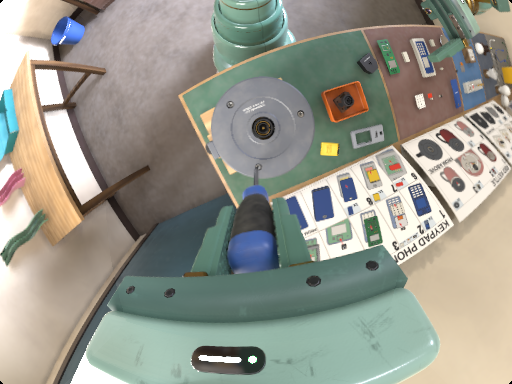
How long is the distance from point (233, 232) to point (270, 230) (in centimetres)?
2.3

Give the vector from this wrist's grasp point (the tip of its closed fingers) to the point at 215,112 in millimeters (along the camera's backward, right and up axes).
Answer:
(-109, -58, 133)

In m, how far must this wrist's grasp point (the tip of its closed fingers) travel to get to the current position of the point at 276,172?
0.155

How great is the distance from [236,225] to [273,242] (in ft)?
0.093

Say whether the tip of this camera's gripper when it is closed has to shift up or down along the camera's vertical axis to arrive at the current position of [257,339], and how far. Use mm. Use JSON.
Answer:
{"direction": "down", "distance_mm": 21}

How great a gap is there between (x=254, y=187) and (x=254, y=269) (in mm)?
92

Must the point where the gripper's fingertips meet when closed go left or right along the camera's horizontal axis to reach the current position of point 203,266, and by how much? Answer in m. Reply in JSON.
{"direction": "left", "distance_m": 0.025}

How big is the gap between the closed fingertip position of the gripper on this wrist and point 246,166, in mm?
152

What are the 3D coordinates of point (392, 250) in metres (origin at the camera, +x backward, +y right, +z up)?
(-0.339, 0.305, -0.131)

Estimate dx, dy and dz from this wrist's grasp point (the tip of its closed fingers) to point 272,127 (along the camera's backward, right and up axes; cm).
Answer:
(-12.0, 2.6, 11.2)

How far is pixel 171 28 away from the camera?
922 mm

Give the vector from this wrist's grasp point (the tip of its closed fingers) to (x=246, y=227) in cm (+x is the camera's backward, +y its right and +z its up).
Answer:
(3.9, -0.5, -0.5)

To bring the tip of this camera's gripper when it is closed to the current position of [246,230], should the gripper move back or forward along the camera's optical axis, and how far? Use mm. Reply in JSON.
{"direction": "back", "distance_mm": 42}

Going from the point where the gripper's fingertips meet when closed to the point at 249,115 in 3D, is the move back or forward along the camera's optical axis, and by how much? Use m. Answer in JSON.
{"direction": "forward", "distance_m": 0.112}

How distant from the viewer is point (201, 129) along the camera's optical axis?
0.469 metres

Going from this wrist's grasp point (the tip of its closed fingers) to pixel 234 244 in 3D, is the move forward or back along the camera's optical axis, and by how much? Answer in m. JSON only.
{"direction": "back", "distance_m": 0.050}

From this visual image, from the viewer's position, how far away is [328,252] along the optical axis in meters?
0.404

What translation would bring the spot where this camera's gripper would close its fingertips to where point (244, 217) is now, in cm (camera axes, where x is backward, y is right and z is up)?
(2.7, -0.6, 0.0)

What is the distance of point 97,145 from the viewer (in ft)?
4.068

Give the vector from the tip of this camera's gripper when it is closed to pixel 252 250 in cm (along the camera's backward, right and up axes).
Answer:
(5.5, -0.1, -1.4)
